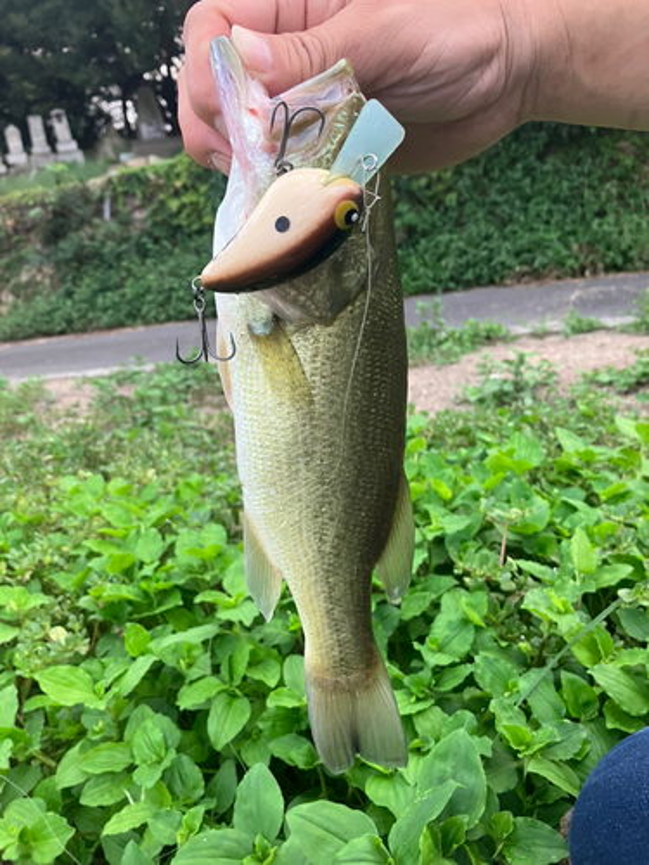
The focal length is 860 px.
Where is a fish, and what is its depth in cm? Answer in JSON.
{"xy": [317, 395], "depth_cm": 33.3}
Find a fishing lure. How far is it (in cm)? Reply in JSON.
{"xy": [298, 213], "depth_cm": 28.6}
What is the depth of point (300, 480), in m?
0.345
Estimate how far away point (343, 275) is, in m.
0.323
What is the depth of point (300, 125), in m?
0.328
